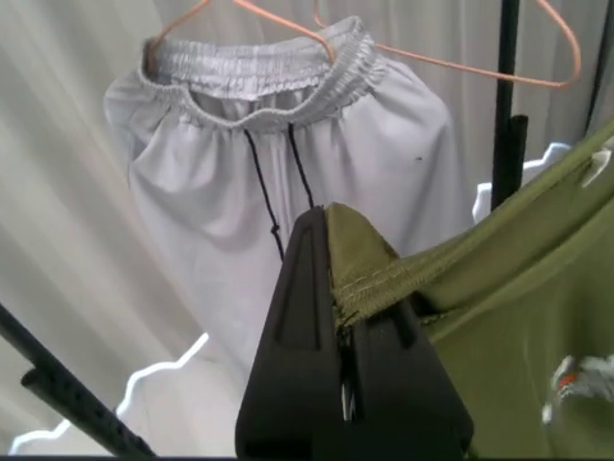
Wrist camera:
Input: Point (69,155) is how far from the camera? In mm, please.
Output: approx. 912 mm
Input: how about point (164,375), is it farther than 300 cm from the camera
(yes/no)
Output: no
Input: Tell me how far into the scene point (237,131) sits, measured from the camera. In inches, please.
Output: approx. 17.2 in
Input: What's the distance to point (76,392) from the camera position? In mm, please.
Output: approx. 511 mm
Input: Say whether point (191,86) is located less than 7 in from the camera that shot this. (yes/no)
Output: no
